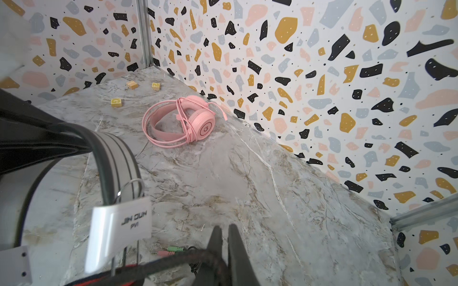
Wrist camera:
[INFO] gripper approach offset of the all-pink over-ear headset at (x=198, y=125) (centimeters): 39.5
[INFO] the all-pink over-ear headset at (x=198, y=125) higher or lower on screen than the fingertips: higher
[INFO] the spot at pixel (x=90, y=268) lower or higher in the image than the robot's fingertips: lower
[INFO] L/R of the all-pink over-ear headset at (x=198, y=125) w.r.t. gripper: left
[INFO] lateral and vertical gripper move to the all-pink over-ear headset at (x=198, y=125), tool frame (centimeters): 7.7 to the left, 9.2 down
